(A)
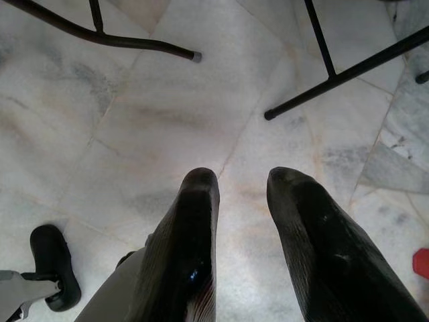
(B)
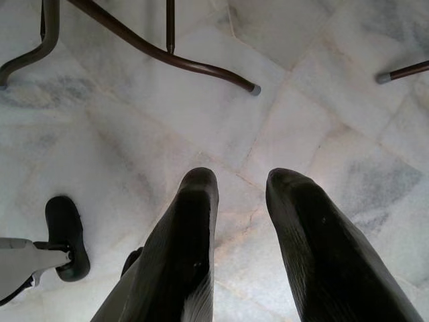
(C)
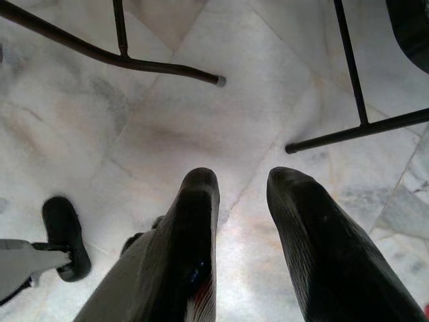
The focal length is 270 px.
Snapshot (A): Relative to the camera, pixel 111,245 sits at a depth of 64.4cm.
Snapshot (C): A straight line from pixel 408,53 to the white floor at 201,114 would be 44.4cm long.
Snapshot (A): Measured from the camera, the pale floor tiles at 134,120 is 67.6cm away.
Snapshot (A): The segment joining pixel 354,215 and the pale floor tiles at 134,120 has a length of 61.0cm.
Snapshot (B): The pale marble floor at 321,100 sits 70.1cm from the camera.
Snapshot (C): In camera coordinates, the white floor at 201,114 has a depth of 66.5cm.
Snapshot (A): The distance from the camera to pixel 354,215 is 69.5cm.
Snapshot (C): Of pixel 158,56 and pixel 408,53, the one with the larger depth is pixel 158,56.
